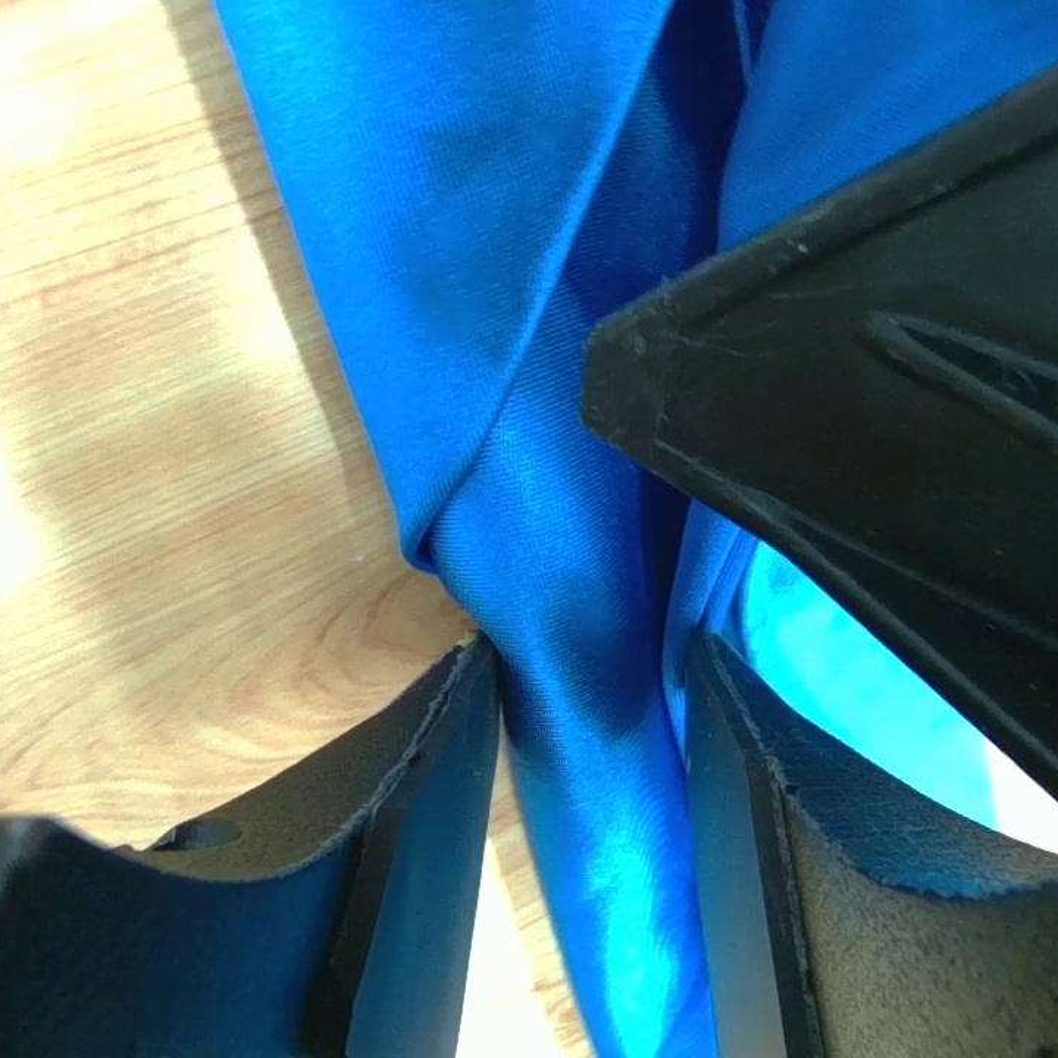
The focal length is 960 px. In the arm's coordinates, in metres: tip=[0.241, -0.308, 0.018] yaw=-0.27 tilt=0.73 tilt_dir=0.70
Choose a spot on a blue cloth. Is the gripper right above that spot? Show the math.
Blue cloth: pixel (531, 149)
Spot straight below the gripper: (588, 659)
Gap right in the picture ≈ -0.012 m
Gap up in the picture ≈ 0.072 m
Picture right, in the arm's axes = (cos(yaw), sin(yaw)) = (cos(-0.27), sin(-0.27)) = (0.964, -0.267)
Picture up, in the arm's axes = (-sin(yaw), cos(yaw)) = (0.267, 0.964)
Move = gap right × picture right + gap up × picture up = -0.012 × (0.964, -0.267) + 0.072 × (0.267, 0.964) = (0.008, 0.073) m
New position = tip + move = (0.241, -0.308) + (0.008, 0.073) = (0.249, -0.235) m
Length of the move = √(0.008² + 0.073²) = 0.073 m
Lined up (within 0.02 m)? 0.073 ≥ 0.02, so no
